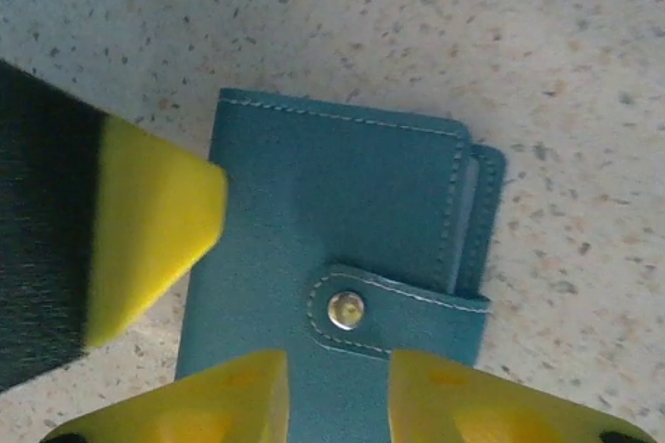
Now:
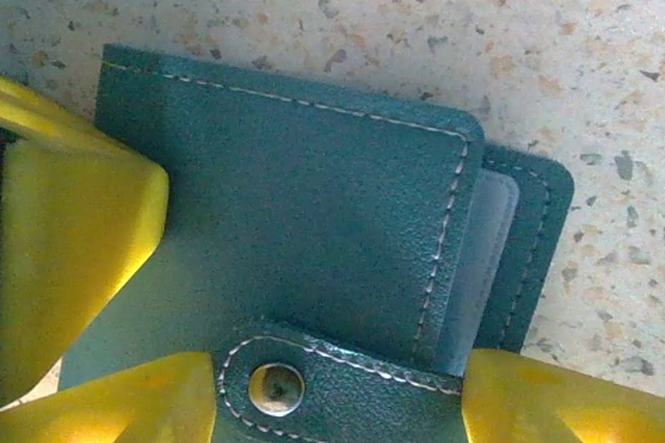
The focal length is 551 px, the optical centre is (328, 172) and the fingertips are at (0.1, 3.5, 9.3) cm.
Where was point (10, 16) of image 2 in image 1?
[145, 77]
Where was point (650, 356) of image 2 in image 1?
[573, 280]
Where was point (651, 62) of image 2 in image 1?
[549, 85]
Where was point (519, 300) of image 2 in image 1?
[481, 244]
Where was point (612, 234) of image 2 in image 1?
[538, 196]
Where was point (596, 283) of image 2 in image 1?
[532, 231]
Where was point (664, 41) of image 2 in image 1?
[555, 72]
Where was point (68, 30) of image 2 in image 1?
[182, 84]
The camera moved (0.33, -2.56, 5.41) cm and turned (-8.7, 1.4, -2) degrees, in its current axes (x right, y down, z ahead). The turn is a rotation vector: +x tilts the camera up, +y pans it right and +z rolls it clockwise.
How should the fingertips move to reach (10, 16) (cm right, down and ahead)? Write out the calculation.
In image 1: (145, 77)
Lens distortion: small
Corrected for the turn = (145, 77) rotated by (8.7, -1.4, 2) degrees = (127, -20)
Disparity in x = 127 - 10 = 117 px
Pixels from centre = 127 - 328 = -201 px
Depth = (focal length * move right - pixels from centre * move ahead) / disparity = (551 * 0.33 - (-201) * 5.41) / 117 = (181.83 - (-1087.41)) / 117 = 1269.24 / 117 = 10.8 cm
Right of the camera = (x - centre x) * depth / focal length = (10 - 328) * 10.8 / 551 = -6.2 cm
Down from the camera = (y - centre y) * depth / focal length = (16 - 172) * 10.8 / 551 = -3.1 cm
Offset = (right, down, depth) - fingertips = (-6.2, -3.1, 10.8) - (0.1, 3.5, 9.3) = (-6.3, -6.6, 1.5) cm
Would closing now pinch that exact spot? no
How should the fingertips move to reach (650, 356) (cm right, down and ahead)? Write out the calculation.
In image 1: (573, 280)
Lens distortion: small
Corrected for the turn = (573, 280) rotated by (8.7, -1.4, 2) degrees = (550, 202)
Disparity in y = 202 - 356 = -154 px
Pixels from centre = 202 - 172 = 30 px
Depth = (focal length * move down - pixels from centre * move ahead) / disparity = (551 * (-2.56) - 30 * 5.41) / (-154) = (-1410.56 - 162.3) / (-154) = -1572.86 / (-154) = 10.2 cm
Right of the camera = (x - centre x) * depth / focal length = (650 - 328) * 10.2 / 551 = 6.0 cm
Down from the camera = (y - centre y) * depth / focal length = (356 - 172) * 10.2 / 551 = 3.4 cm
Offset = (right, down, depth) - fingertips = (6.0, 3.4, 10.2) - (0.1, 3.5, 9.3) = (5.9, -0.1, 0.9) cm
Would closing now pinch that exact spot? no
